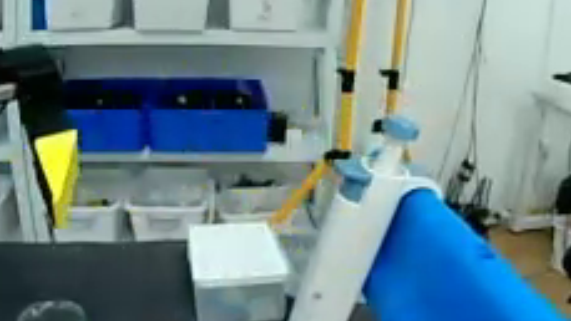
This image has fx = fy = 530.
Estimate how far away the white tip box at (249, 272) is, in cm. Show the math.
True span ~ 10.8 cm
Endpoints: (189, 278), (289, 269)
Span in pixels = sqrt((289 - 189)**2 + (278 - 269)**2) = 100 px
Distance = focal length * true span / span in pixels = 530 * 10.8 / 100 = 57.2 cm
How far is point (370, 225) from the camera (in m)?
0.258
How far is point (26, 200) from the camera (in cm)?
169.0
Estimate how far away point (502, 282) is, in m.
0.186
